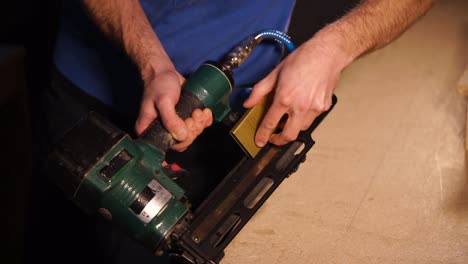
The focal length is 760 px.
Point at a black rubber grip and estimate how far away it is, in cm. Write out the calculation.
Pixel: (161, 131)
Edges: (151, 144), (196, 96)
Apparent span = √((196 − 151)² + (144 − 96)²) = 66 px
Actual span ≈ 9.5 cm
Depth = focal length × actual span ÷ apparent span = 760 × 9.5 ÷ 66 = 109.4 cm
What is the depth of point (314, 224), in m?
1.33
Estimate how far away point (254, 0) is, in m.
1.25
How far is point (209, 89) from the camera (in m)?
1.10
